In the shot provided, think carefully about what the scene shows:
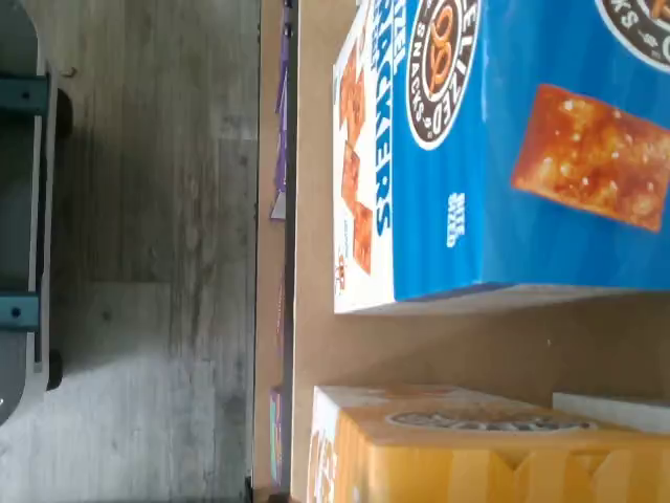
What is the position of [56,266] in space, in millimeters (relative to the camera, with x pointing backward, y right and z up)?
(-1008, -457, -6)

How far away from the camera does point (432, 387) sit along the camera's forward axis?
0.33m

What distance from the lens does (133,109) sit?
1.06 m

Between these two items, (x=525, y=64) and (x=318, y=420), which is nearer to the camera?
(x=525, y=64)

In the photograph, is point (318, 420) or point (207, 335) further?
point (207, 335)

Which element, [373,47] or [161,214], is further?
[161,214]

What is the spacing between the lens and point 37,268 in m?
0.71

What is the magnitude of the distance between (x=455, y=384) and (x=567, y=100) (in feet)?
0.77

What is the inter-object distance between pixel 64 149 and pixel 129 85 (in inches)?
5.94

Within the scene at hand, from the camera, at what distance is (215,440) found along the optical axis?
1015 mm

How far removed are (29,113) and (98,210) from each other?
351mm

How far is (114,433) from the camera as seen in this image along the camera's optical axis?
989 millimetres

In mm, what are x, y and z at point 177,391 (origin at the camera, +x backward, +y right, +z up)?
(-1014, -267, -206)

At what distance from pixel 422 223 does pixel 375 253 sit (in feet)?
0.20

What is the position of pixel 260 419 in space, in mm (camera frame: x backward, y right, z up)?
(-976, -129, -242)

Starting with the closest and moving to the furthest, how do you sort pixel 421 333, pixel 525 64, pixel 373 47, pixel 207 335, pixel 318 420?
1. pixel 525 64
2. pixel 373 47
3. pixel 318 420
4. pixel 421 333
5. pixel 207 335

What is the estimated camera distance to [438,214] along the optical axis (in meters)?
0.17

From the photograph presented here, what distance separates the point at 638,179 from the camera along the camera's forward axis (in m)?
0.14

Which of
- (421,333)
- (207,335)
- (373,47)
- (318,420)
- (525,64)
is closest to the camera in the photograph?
(525,64)

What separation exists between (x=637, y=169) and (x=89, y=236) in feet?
3.29

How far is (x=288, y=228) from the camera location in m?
0.39

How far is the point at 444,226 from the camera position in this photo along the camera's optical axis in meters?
0.17

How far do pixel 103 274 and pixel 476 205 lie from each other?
0.97 meters
